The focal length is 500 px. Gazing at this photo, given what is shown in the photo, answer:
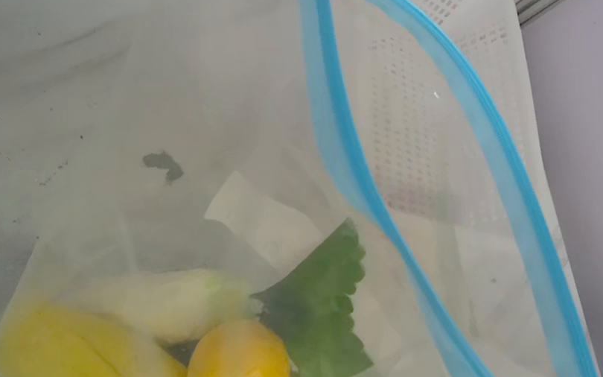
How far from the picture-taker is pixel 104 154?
1.332ft

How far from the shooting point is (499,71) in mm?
603

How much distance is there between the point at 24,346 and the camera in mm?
307

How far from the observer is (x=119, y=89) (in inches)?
16.82

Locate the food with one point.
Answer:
(150,367)

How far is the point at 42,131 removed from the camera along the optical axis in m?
0.392

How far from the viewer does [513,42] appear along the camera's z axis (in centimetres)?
59.1

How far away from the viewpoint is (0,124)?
0.381 m
